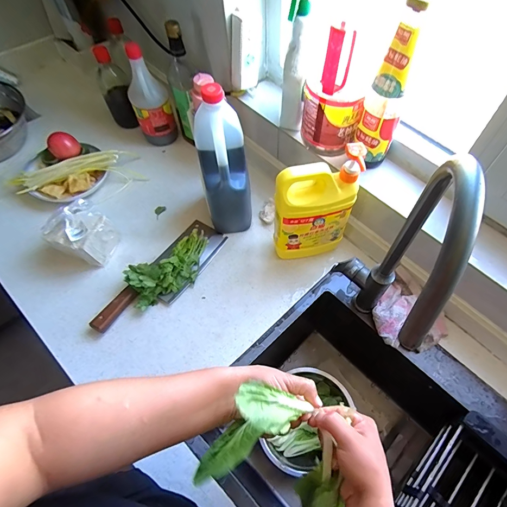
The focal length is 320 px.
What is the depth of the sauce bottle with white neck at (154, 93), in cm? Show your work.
Edge pixels: (127, 41), (168, 144)
Physical size ~ 26.0 cm
Size in pixels = sqrt((168 - 127)**2 + (144 - 41)**2) = 111 px
Distance from the camera = focal length * physical size / size in pixels = 320 * 26.0 / 111 = 75.0 cm
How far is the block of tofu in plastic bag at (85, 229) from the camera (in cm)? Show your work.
Edge pixels: (50, 217), (112, 256)
Physical size ~ 14.3 cm
Size in pixels = sqrt((112 - 50)**2 + (256 - 217)**2) = 73 px
Distance from the camera = focal length * physical size / size in pixels = 320 * 14.3 / 73 = 62.7 cm
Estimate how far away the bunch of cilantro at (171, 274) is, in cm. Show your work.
Edge pixels: (126, 288), (206, 243)
Physical size ~ 18.3 cm
Size in pixels = sqrt((206 - 126)**2 + (288 - 243)**2) = 92 px
Distance from the camera = focal length * physical size / size in pixels = 320 * 18.3 / 92 = 63.7 cm
